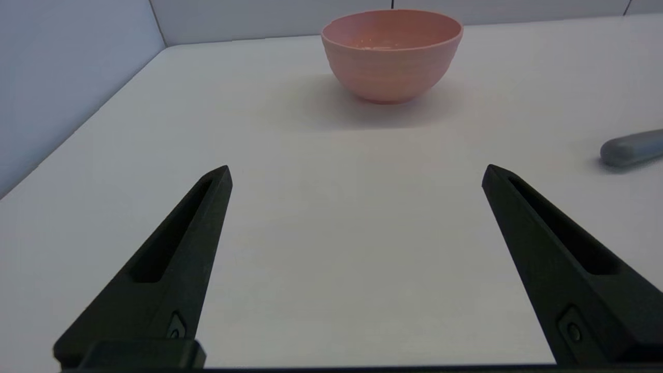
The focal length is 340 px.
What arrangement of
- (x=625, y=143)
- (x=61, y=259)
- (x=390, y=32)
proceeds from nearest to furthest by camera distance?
(x=61, y=259) < (x=625, y=143) < (x=390, y=32)

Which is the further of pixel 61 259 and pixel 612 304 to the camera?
pixel 61 259

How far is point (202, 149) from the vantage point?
33.0 centimetres

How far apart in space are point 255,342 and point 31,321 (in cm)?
14.1

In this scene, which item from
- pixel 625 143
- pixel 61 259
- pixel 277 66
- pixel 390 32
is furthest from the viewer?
pixel 277 66

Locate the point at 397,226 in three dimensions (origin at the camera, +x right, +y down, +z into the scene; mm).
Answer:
(44, 25, 241)

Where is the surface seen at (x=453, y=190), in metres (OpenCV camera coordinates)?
(0.093, -0.001, 0.265)

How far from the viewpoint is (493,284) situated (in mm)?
202

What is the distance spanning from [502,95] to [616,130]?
0.112 meters

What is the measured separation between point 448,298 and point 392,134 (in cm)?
17.8

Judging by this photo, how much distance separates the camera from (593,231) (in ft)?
0.740

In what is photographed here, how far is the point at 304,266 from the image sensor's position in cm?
22.0

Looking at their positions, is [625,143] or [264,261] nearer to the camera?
[264,261]

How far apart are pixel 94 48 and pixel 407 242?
446 mm

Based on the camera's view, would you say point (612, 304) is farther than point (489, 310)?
No

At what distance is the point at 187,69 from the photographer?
49.1cm

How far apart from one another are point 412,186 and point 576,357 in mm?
201

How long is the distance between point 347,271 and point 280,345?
60 millimetres

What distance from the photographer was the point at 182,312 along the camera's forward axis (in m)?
0.077

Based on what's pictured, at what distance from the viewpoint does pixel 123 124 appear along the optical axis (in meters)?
0.378

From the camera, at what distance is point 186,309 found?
0.258 feet

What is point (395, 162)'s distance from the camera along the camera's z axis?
29.6cm

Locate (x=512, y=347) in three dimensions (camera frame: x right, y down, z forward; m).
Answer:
(0.092, 0.082, 0.173)
